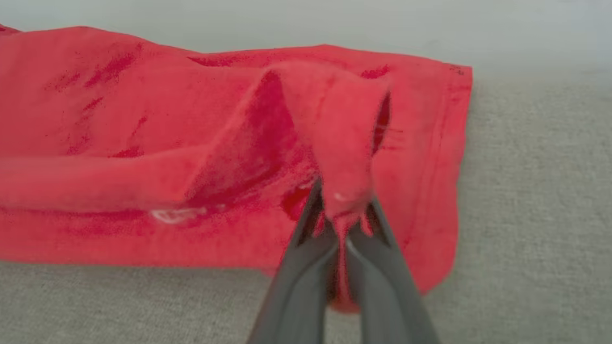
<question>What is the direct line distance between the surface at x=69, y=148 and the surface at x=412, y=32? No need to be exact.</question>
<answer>Roughly 34cm</answer>
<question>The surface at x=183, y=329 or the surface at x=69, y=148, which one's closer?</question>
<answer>The surface at x=183, y=329</answer>
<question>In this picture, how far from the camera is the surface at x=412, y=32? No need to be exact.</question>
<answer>Roughly 42cm</answer>
